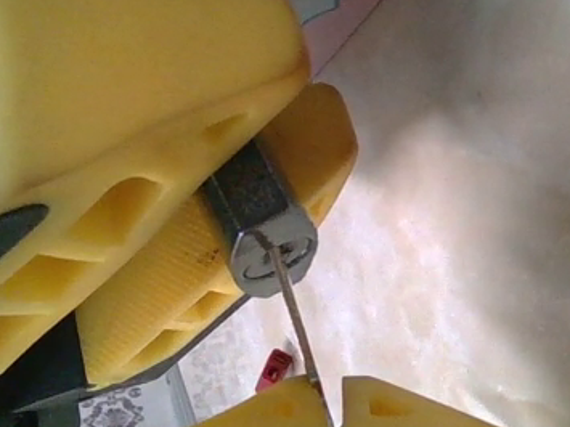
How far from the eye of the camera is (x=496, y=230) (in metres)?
0.097

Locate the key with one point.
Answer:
[293, 321]

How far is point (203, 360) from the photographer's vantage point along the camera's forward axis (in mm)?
466

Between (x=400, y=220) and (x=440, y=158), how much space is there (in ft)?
0.072

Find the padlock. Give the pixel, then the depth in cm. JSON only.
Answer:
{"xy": [259, 215], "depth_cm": 9.2}

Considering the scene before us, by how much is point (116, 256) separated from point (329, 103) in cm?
4.4

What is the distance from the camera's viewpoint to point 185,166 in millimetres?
73

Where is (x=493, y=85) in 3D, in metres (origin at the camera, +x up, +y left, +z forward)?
(0.019, -0.031, 0.092)

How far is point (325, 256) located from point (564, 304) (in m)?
0.098

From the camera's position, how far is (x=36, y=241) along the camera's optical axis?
0.064 meters

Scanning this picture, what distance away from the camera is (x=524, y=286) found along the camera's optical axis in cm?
9.2

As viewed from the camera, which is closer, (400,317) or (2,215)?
(2,215)

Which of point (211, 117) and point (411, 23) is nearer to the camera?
point (211, 117)

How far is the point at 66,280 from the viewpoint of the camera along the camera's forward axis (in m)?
0.075

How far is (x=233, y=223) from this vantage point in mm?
92

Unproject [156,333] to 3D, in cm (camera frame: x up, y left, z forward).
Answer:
(-1.9, 2.1, 10.6)

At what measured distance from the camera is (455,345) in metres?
0.115

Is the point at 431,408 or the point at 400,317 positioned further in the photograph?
the point at 400,317
